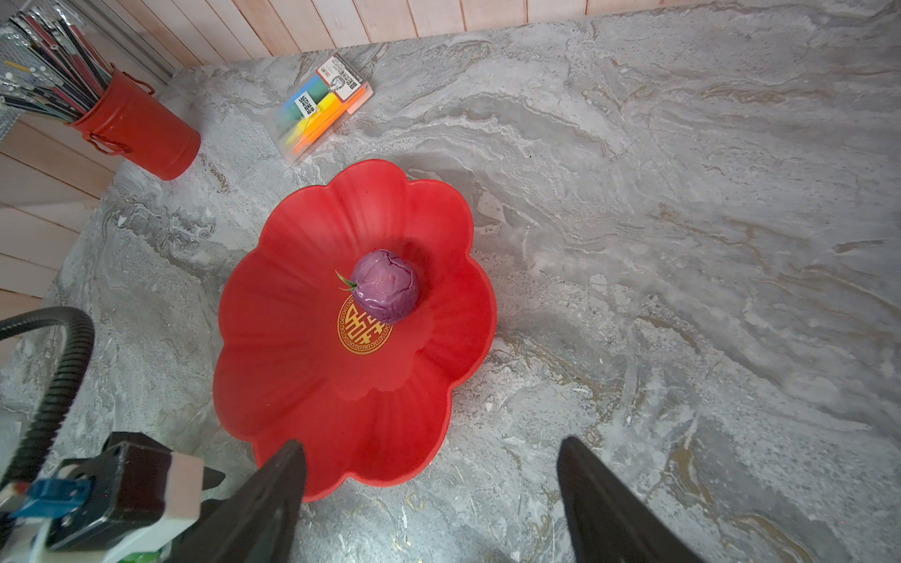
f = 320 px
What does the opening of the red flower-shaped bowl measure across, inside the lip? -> 0.23 metres
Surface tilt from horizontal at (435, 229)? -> 45 degrees
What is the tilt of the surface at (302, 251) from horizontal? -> 47 degrees
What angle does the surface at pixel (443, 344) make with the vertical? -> 55 degrees
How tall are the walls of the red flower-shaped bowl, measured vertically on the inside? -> 0.05 metres
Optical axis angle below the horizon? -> 65 degrees
